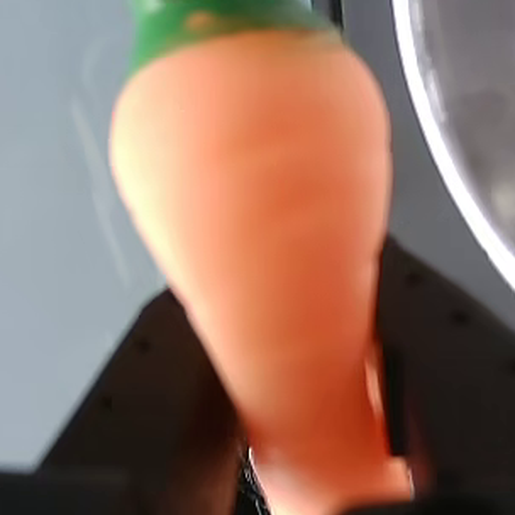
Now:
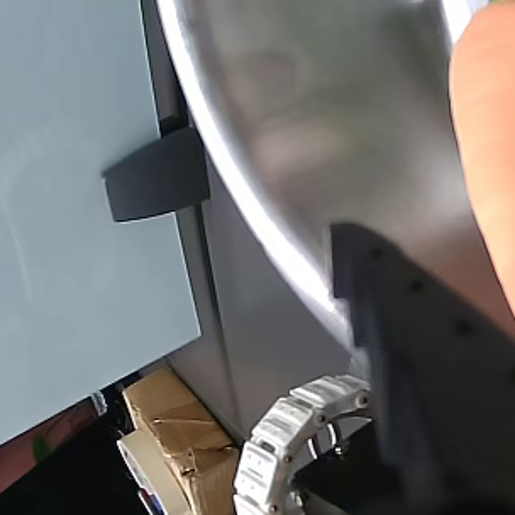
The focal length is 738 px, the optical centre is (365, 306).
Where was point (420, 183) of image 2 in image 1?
out of view
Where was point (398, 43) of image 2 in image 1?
out of view
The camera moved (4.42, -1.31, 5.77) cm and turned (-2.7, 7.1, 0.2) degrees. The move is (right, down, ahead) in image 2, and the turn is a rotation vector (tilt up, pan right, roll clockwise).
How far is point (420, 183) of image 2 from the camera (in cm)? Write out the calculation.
In image 1: out of view, so can't triangulate
Depth ≈ 23.3 cm
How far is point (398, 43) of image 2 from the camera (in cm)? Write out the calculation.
In image 1: out of view, so can't triangulate
Depth ≈ 23.2 cm
